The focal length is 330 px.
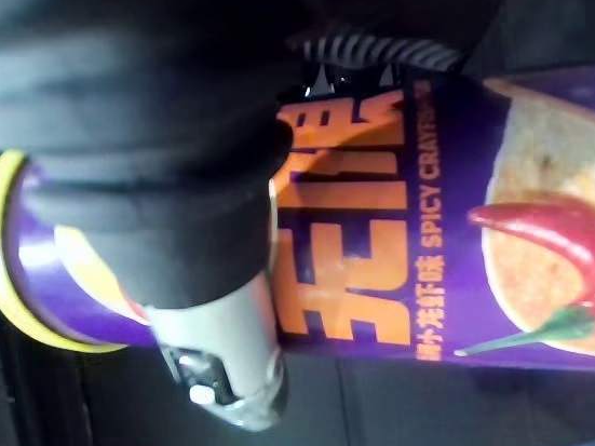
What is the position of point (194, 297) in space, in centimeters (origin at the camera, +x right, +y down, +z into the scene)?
(-2.1, 1.5, 6.5)

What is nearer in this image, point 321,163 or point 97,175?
point 97,175

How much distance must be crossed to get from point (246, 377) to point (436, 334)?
47 millimetres

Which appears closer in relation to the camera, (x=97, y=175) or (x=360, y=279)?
(x=97, y=175)

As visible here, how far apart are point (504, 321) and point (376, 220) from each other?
0.121 ft

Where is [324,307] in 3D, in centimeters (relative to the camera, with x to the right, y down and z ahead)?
(0.7, 2.1, 8.2)

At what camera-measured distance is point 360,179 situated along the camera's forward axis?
0.077 meters

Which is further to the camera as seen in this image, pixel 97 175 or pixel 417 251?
pixel 417 251

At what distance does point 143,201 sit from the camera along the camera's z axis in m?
0.051

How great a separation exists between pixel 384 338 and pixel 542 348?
3.6 centimetres

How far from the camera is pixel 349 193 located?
77 mm

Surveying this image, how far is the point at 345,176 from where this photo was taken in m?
0.078

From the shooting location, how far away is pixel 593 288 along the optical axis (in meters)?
0.067

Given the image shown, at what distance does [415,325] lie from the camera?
7.8 cm

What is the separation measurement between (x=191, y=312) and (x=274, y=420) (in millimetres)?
48

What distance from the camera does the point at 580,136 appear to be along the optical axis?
6.7 cm

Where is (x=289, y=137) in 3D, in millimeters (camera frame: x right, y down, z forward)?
(-2, -17, 63)

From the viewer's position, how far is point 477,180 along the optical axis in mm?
71

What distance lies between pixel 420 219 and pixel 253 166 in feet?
0.133

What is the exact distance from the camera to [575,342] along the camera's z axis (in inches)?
2.78

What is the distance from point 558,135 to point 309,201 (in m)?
0.055
